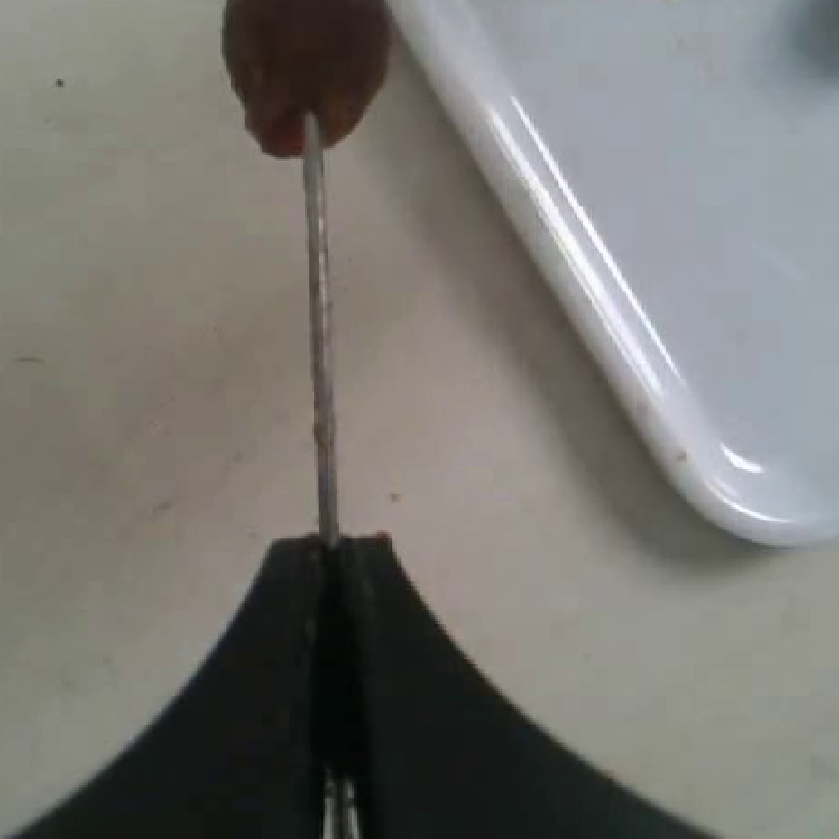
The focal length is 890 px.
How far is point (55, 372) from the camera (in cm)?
20.3
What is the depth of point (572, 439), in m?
0.210
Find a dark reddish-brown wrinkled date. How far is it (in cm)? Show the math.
Pixel: (305, 36)
Opposite edges: (226, 65), (387, 65)
Span in pixels = 387 − 226 = 161 px
Actual span ≈ 2.0 cm
Depth = focal length × actual span / span in pixels = 890 × 2.0 / 161 = 11.1 cm
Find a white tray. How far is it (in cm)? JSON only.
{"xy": [682, 138], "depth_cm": 21.4}
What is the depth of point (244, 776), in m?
0.066
